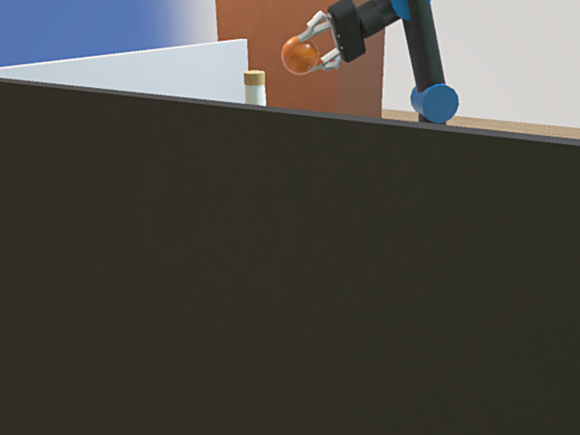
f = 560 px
How much farther into the scene does the point at (274, 42) lie than the point at (570, 417)? A rough figure will do. Reply in plain English.

The extra depth of the point at (274, 42) over the point at (570, 417) is 185 cm.

How far is the point at (368, 430) from where the picture was taken? A rough figure will do. Reply in plain English.

Along the camera's viewing axis, the point at (368, 430) is 54 cm out.

What is the depth separation between the point at (290, 66) and the point at (378, 67), the farther of the two? A rough figure will do. Reply in plain English.

Taking the point at (290, 66) as the reference, the point at (378, 67) is farther away by 139 cm.

Estimate depth: the point at (208, 178). A rough figure will do. Reply in plain English.

The distance from the camera to the point at (208, 178) is 53 cm.

What's the distance from my viewpoint to the point at (434, 104)? A rough figure will do. Reply in plain English.

The camera depth at the point at (434, 104) is 118 cm.

Can you measure the point at (208, 178) to the point at (434, 104)? A rough figure will do. Reply in plain English.

The point at (208, 178) and the point at (434, 104) are 78 cm apart.

